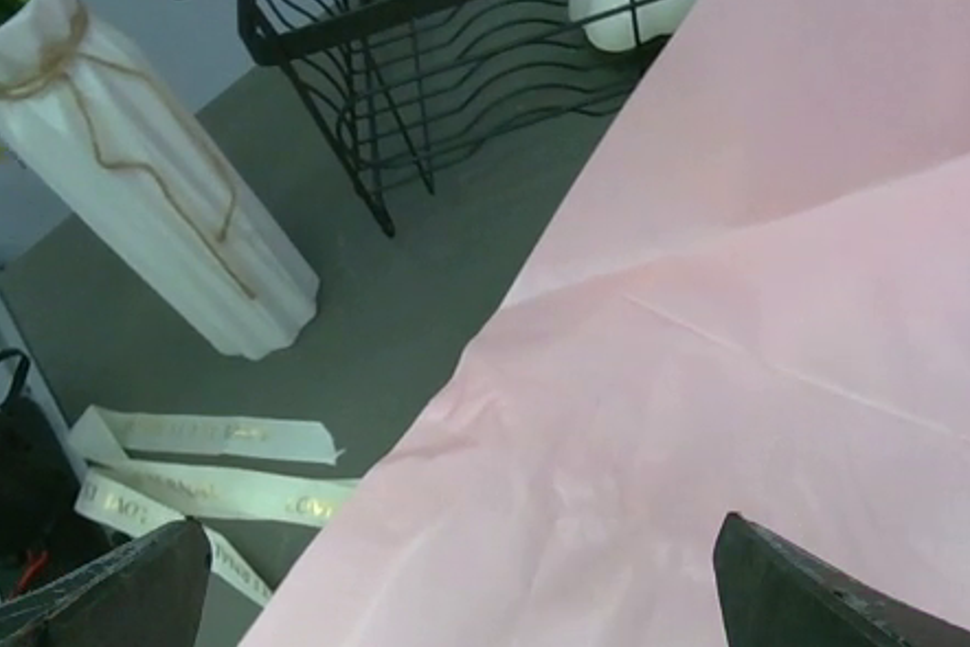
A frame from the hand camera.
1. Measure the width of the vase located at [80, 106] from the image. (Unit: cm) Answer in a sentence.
The real-world width of the vase located at [80, 106] is close to 7.6 cm.
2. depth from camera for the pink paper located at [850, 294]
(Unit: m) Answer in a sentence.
The z-distance from the camera to the pink paper located at [850, 294] is 0.440 m.
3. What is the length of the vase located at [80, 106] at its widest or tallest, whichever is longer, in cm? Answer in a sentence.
The span of the vase located at [80, 106] along its longest direction is 23.3 cm.
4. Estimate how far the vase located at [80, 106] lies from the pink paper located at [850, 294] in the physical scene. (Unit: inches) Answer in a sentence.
The straight-line distance between the pink paper located at [850, 294] and the vase located at [80, 106] is 15.1 in.
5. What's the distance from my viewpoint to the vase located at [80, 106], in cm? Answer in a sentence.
The camera sees the vase located at [80, 106] at a depth of 38.9 cm.
